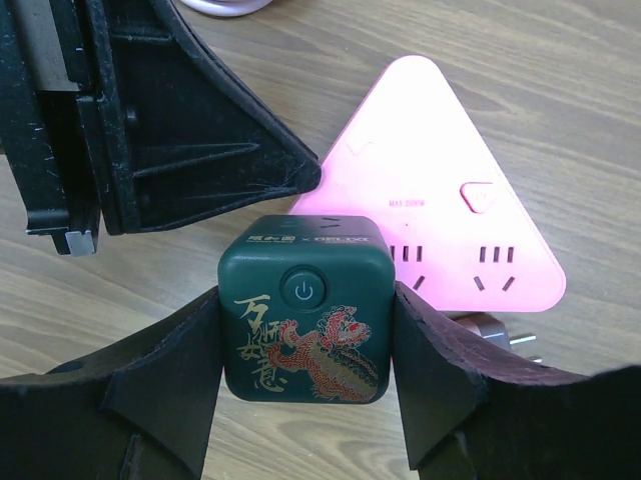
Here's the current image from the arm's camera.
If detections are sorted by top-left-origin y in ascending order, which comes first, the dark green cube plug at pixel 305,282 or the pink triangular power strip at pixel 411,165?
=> the pink triangular power strip
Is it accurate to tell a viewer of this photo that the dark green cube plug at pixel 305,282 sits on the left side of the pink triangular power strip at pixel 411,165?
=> yes
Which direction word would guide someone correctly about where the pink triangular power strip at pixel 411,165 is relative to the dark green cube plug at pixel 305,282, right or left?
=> right
